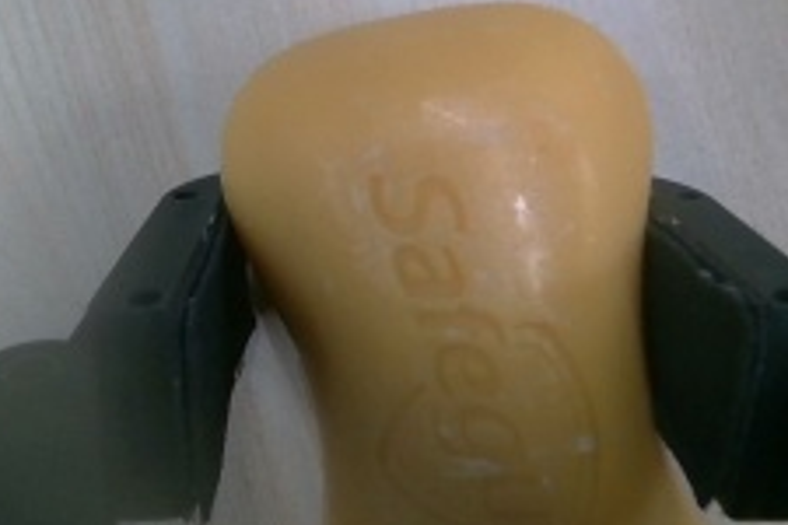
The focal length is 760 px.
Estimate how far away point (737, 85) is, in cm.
10.9
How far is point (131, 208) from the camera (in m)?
0.111
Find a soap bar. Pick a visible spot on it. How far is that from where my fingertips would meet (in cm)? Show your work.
Where the fingertips would meet: at (419, 229), depth ≈ 11.2 cm
Soap bar: at (436, 145), depth ≈ 7.3 cm
Forward = object depth - fingertip depth = 7.3 - 11.2 = -3.9 cm
Right of the fingertips ≈ -0.1 cm
Down from the fingertips ≈ -1.0 cm
Straight-line distance = sqrt(forward^2 + right^2 + down^2) = sqrt((-3.9)^2 + (-0.1)^2 + (-1.0)^2) = 4.0 cm
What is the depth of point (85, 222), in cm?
11.1
